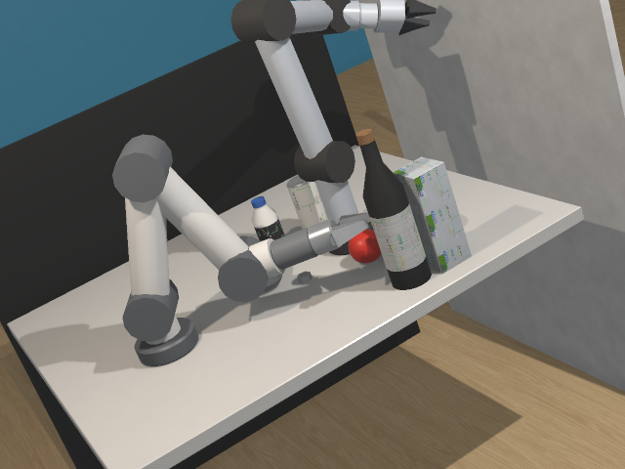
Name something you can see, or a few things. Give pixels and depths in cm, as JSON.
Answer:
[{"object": "can", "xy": [307, 201], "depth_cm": 217.2}]

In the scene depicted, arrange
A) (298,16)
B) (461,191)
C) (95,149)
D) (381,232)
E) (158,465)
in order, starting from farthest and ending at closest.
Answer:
(95,149) → (461,191) → (298,16) → (381,232) → (158,465)

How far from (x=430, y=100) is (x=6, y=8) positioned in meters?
3.058

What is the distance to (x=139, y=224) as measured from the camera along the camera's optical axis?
1.793 m

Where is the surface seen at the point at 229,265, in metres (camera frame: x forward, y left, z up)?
(1.851, 0.152, -0.057)

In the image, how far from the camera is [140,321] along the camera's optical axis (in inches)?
73.00

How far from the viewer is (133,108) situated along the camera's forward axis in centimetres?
235.2

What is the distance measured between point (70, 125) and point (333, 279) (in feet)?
2.469

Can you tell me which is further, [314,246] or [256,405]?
[314,246]

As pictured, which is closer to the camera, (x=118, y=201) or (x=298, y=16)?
(x=298, y=16)

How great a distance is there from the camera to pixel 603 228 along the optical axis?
2.123 metres

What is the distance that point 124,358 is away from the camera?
1964mm

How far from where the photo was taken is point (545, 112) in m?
2.109

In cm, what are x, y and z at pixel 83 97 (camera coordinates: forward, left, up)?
(512.3, 116.8, 70.0)

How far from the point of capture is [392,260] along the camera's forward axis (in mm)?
1819

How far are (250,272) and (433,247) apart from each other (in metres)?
0.339

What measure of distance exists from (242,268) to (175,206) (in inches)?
6.80

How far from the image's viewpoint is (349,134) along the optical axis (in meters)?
2.636
